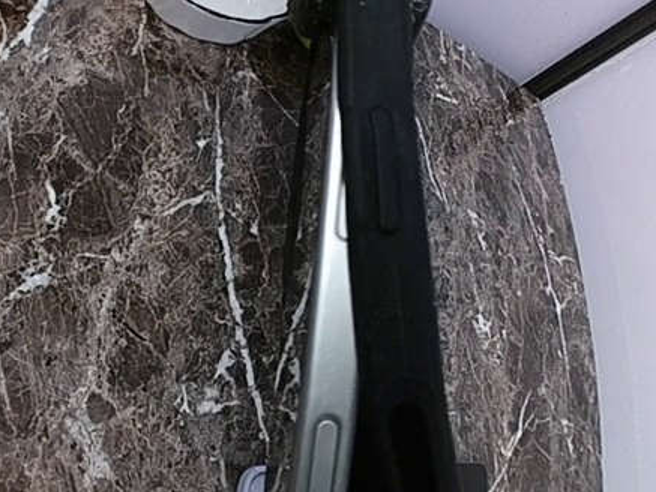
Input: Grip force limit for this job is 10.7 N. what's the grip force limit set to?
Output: 10.7 N
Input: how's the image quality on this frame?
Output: A bit soft and grainy, but usable.
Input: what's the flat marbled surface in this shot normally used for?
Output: It's normally used as a surface to set things down and work on.
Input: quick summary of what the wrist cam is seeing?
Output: A black and silver gripper part reaches over a dark brown marbled surface with white veins, with part of a white object at the top edge.
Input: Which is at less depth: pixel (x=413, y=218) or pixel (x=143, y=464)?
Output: Pixel (x=413, y=218).
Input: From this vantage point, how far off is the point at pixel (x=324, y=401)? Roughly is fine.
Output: 3in.
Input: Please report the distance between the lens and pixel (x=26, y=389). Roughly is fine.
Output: 9in.
